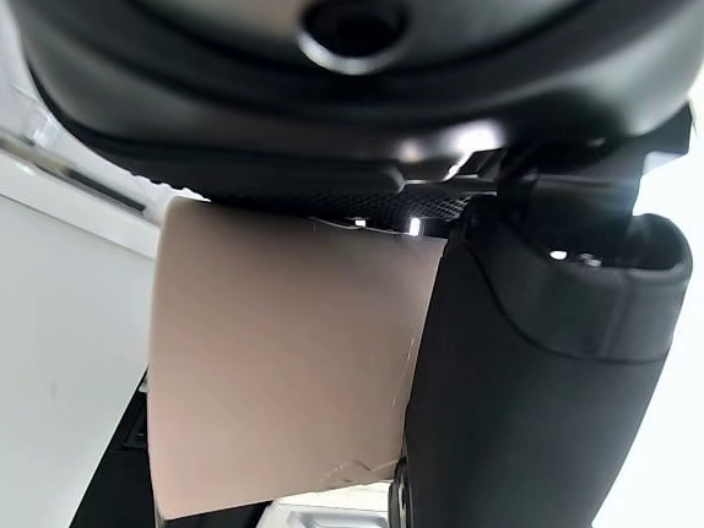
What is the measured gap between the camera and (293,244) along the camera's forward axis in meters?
0.10

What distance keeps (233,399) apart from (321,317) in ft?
0.09

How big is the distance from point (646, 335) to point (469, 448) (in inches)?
1.46

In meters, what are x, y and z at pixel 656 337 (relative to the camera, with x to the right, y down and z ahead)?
(0.051, 0.012, 0.059)

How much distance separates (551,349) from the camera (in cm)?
6.0

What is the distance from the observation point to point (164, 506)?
3.04 inches

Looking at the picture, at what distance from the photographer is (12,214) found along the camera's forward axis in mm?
544

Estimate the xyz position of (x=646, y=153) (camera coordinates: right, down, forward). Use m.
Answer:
(0.046, -0.017, 0.057)

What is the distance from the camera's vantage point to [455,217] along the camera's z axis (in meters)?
0.08

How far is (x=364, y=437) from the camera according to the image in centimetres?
8.9

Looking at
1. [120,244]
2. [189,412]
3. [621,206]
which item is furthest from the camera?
[120,244]

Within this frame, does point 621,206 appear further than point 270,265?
No

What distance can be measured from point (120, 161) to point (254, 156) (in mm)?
24

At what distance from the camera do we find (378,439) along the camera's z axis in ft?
0.29

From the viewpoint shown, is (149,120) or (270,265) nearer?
(149,120)

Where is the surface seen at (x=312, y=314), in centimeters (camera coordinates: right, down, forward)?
(-1.0, 1.3, 9.3)

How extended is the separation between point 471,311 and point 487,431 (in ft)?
0.07

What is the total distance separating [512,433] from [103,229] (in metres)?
0.64

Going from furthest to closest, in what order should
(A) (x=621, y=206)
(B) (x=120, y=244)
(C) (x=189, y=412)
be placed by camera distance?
(B) (x=120, y=244), (C) (x=189, y=412), (A) (x=621, y=206)

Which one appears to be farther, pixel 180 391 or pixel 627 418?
pixel 180 391

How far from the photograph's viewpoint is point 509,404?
0.209 feet

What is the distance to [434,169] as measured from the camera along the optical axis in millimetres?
64

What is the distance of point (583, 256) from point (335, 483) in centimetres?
7.4
